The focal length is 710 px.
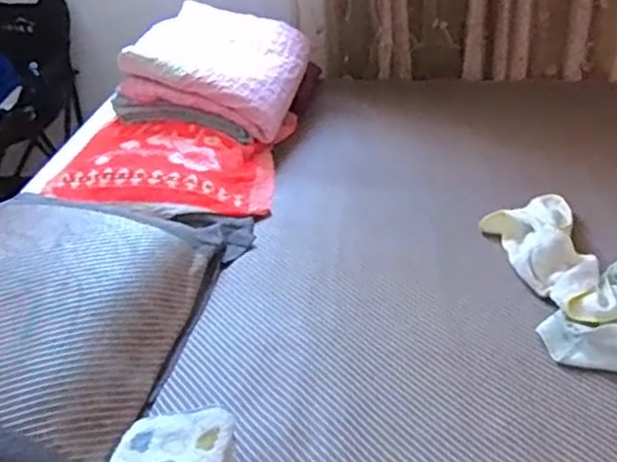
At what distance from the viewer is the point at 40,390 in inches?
31.50

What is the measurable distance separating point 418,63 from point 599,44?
0.492 meters

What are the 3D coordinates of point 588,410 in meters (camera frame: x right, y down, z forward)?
(0.347, 0.224, 0.880)

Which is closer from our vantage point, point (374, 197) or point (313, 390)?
point (313, 390)

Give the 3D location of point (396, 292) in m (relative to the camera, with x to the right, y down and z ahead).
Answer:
(0.135, 0.095, 1.088)

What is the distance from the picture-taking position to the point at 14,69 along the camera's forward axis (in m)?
2.150

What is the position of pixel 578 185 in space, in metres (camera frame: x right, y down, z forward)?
(0.503, -0.085, 1.330)

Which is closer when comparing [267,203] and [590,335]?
[590,335]

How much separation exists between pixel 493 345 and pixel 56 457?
0.586m

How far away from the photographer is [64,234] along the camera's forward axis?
1022mm

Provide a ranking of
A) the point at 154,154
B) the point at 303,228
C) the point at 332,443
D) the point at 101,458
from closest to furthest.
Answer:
the point at 101,458 → the point at 332,443 → the point at 303,228 → the point at 154,154

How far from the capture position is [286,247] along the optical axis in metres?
1.211

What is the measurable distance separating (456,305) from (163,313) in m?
0.434

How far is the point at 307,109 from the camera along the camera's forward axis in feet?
6.174

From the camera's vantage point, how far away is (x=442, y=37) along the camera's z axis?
1944 millimetres

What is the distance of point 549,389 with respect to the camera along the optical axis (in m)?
0.914

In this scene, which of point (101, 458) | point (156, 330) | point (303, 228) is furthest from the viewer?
point (303, 228)

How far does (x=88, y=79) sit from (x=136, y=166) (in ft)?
3.170

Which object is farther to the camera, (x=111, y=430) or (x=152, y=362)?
(x=152, y=362)

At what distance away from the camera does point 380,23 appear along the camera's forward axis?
1.952m

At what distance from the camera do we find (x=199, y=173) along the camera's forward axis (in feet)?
4.468

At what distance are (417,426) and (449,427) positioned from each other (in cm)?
3.9

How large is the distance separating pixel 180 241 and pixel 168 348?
8.50 inches
